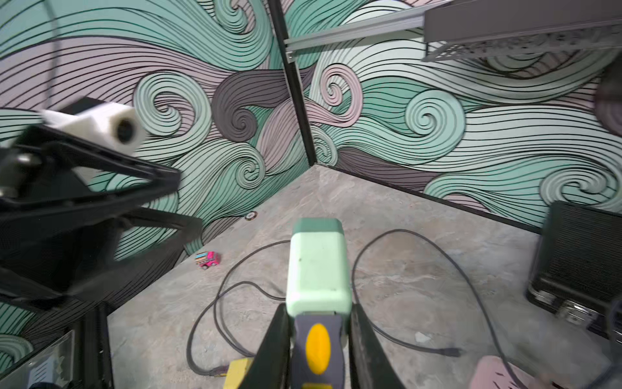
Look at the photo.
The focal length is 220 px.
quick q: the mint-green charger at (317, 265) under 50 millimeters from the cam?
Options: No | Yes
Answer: No
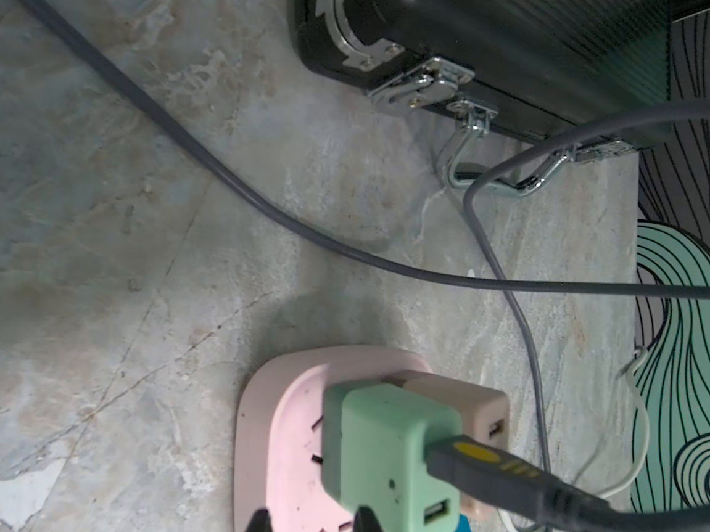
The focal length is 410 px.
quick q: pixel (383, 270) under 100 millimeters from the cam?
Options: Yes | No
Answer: No
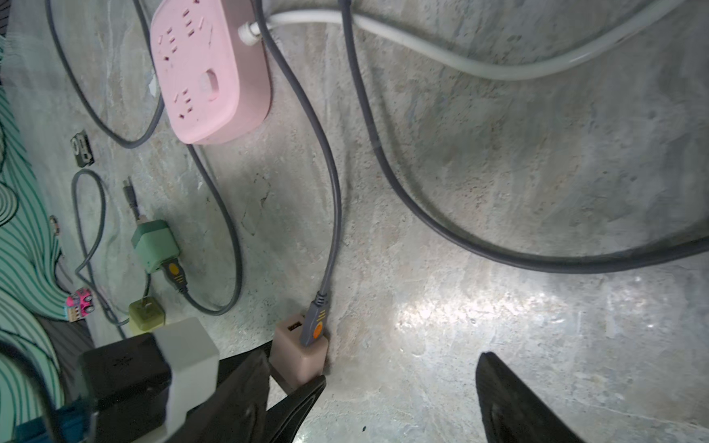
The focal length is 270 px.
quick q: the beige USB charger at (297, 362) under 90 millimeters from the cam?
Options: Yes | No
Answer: No
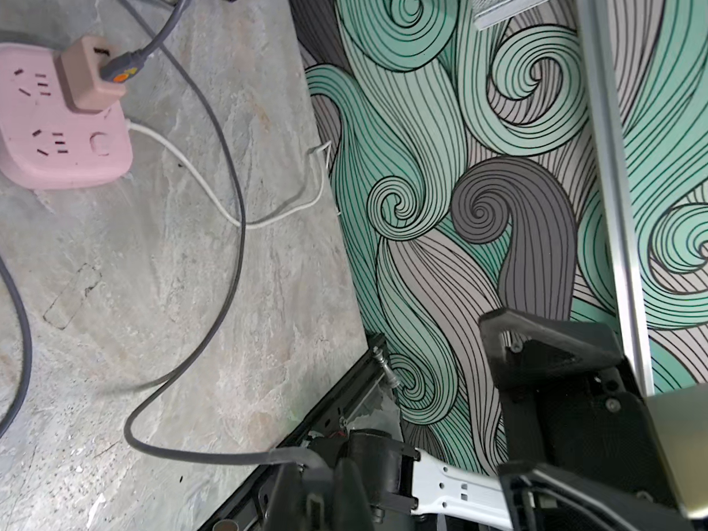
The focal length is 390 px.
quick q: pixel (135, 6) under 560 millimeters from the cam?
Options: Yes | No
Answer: Yes
